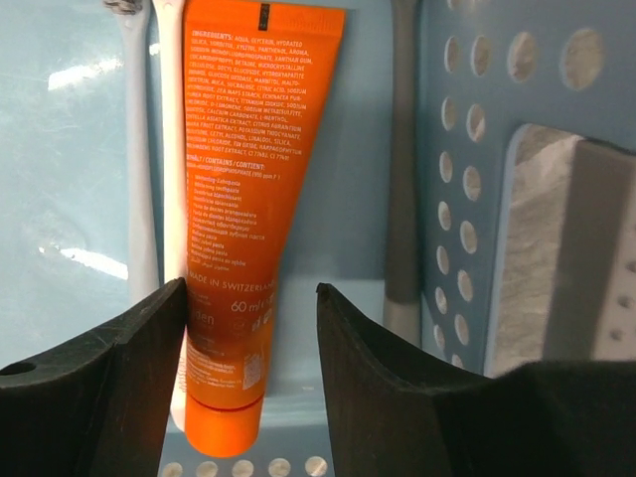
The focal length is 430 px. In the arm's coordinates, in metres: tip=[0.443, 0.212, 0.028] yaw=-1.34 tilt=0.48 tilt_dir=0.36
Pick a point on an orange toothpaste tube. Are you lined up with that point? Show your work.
Orange toothpaste tube: pixel (262, 47)
Where the gripper would land: (249, 290)
Offset right in the image: about 0.006 m
Offset up in the image: about 0.077 m
Image right, in the arm's axes = (cos(yaw), sin(yaw)) = (cos(-1.34), sin(-1.34)) = (0.229, -0.973)
Image up, in the arm's axes = (-sin(yaw), cos(yaw)) = (0.973, 0.229)
Move = offset right * image right + offset up * image up = 0.006 * (0.229, -0.973) + 0.077 * (0.973, 0.229) = (0.076, 0.012) m
New position = tip + move = (0.443, 0.212) + (0.076, 0.012) = (0.519, 0.224) m
Length of the move = sqrt(0.076^2 + 0.012^2) = 0.077 m
Lined up (within 0.02 m)? 0.077 >= 0.02, so no
